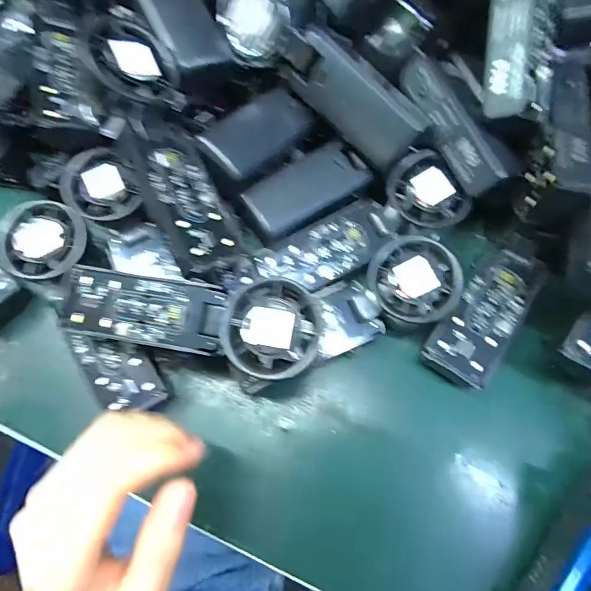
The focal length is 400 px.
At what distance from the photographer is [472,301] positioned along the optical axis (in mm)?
287

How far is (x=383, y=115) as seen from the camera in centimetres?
27.9

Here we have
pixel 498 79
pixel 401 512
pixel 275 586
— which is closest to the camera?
pixel 498 79

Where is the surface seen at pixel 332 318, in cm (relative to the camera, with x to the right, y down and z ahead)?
(2.7, 1.6, 28.8)

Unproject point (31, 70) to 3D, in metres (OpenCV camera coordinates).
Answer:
(-0.189, -0.161, 0.288)

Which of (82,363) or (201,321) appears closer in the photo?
(201,321)

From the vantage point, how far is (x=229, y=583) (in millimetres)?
395

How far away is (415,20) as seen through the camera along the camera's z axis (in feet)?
0.946

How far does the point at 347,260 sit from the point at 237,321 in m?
0.108

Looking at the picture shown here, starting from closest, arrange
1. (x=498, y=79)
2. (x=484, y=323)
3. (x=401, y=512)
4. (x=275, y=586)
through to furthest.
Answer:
(x=498, y=79)
(x=484, y=323)
(x=401, y=512)
(x=275, y=586)

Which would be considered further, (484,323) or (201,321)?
(484,323)

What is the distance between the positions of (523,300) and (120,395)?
11.44 inches

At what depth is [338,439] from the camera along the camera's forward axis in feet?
1.193

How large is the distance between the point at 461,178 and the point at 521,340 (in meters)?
0.144

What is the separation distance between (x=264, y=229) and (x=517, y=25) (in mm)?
200

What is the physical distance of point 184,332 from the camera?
25.4 centimetres

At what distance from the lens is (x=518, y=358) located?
0.325 meters

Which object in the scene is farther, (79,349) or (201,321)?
(79,349)

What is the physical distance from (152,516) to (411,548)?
264 millimetres

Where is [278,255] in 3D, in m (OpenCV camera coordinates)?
(-0.013, -0.031, 0.309)

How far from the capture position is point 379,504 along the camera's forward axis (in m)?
0.357

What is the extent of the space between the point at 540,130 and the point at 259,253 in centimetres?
21.0

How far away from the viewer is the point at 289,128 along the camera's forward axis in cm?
32.5
